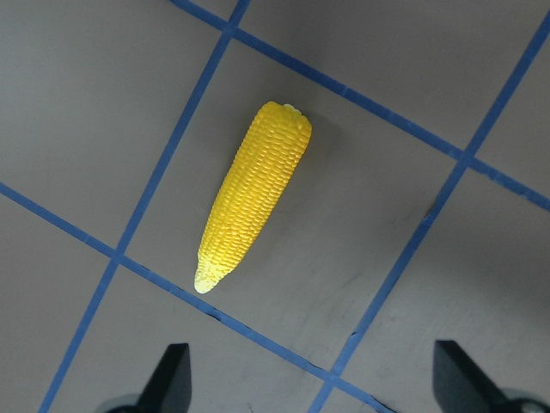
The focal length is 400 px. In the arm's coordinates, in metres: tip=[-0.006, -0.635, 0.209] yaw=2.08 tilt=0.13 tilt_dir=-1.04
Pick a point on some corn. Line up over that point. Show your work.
Corn: at (270, 152)
Where the gripper would land: (319, 245)
Error right in the image: about -0.038 m
Error up in the image: about 0.084 m
Image right, in the arm's axes = (cos(yaw), sin(yaw)) = (cos(2.08), sin(2.08)) = (-0.487, 0.873)
Image up, in the arm's axes = (-sin(yaw), cos(yaw)) = (-0.873, -0.487)
Move = error right * image right + error up * image up = -0.038 * (-0.487, 0.873) + 0.084 * (-0.873, -0.487) = (-0.055, -0.074) m
New position = tip + move = (-0.006, -0.635) + (-0.055, -0.074) = (-0.061, -0.709) m
Distance to move = sqrt((-0.055)^2 + (-0.074)^2) = 0.092 m
Lined up before moving (within 0.02 m)? 0.092 >= 0.02, so no
